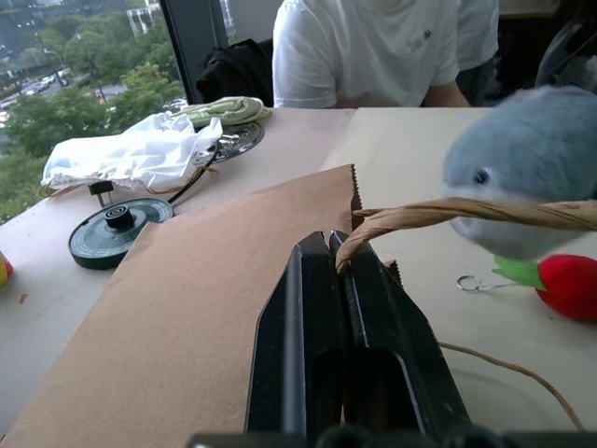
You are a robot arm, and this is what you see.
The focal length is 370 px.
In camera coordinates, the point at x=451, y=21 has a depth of 31.1 in.
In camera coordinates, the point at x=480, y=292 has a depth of 11.1 in.
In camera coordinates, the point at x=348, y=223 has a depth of 5.6 in.
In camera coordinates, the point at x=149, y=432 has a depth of 4.6 in.
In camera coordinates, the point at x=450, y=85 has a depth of 33.8 in.
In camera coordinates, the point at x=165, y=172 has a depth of 18.9 in.
